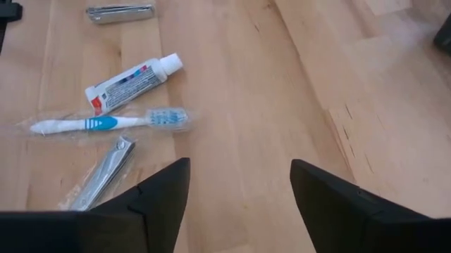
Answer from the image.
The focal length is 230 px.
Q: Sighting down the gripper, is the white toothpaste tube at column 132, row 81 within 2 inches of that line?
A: no
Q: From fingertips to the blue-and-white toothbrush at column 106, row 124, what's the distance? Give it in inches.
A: 6.2 inches
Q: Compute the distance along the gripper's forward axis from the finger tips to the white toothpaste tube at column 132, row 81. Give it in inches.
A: 5.0 inches
